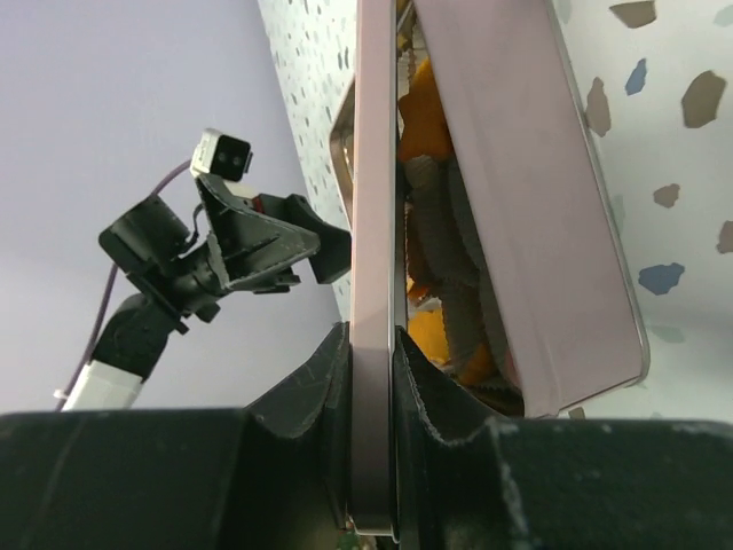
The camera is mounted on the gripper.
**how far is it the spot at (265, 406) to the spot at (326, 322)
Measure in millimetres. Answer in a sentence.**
The direct distance between the spot at (265, 406) and the spot at (326, 322) works out to 769 millimetres.

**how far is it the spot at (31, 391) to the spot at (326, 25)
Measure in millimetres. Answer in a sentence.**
The direct distance between the spot at (31, 391) and the spot at (326, 25) works out to 703 millimetres.

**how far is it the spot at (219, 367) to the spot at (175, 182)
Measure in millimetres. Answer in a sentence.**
The direct distance between the spot at (219, 367) and the spot at (175, 182) works out to 323 millimetres.

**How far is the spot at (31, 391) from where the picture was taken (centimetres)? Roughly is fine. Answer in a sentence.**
The spot at (31, 391) is at a depth of 70 centimetres.

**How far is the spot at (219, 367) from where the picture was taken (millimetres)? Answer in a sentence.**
Along the camera's viewing axis, the spot at (219, 367) is 787 millimetres out.

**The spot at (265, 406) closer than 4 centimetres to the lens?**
No.

